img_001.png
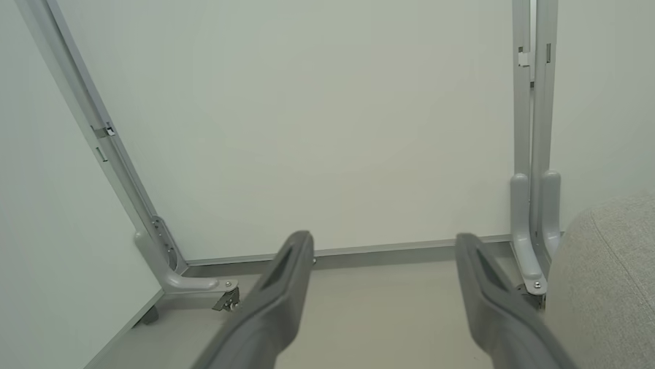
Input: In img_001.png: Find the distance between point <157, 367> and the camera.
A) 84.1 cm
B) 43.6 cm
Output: A)
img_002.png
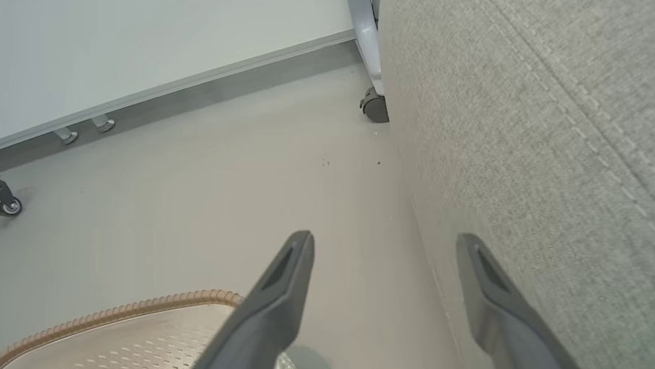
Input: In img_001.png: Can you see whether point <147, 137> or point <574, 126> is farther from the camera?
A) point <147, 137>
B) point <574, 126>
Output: A)
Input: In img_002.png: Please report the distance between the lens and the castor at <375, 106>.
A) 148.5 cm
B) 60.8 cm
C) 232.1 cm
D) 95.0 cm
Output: B)
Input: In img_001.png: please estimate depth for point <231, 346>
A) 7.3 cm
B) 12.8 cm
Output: A)
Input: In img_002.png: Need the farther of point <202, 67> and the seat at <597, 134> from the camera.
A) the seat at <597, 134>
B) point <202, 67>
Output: B)
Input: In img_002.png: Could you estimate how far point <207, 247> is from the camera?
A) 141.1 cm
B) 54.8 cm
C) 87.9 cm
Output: B)
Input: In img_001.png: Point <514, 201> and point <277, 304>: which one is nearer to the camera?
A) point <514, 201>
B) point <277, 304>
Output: B)
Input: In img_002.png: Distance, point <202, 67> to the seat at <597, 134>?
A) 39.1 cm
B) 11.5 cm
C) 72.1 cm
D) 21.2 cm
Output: C)
